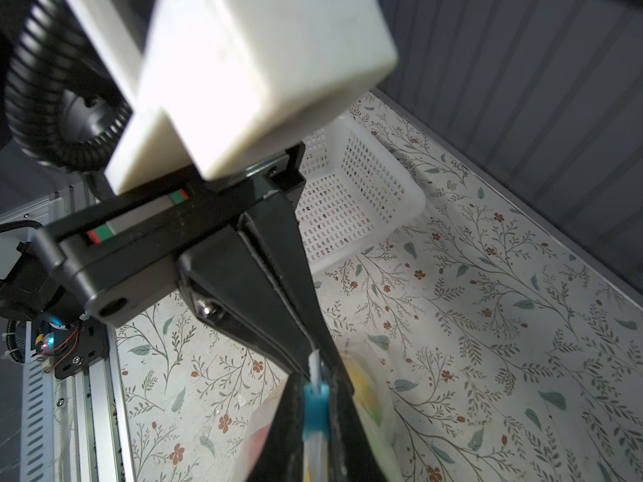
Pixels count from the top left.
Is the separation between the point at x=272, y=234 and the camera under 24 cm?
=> yes
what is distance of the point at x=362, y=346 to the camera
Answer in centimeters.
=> 40.1 cm
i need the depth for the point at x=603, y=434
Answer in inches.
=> 13.3 in
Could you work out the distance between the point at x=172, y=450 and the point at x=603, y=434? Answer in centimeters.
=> 53.2 cm
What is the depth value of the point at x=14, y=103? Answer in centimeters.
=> 6.5 cm
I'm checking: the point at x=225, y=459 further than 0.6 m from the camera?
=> no
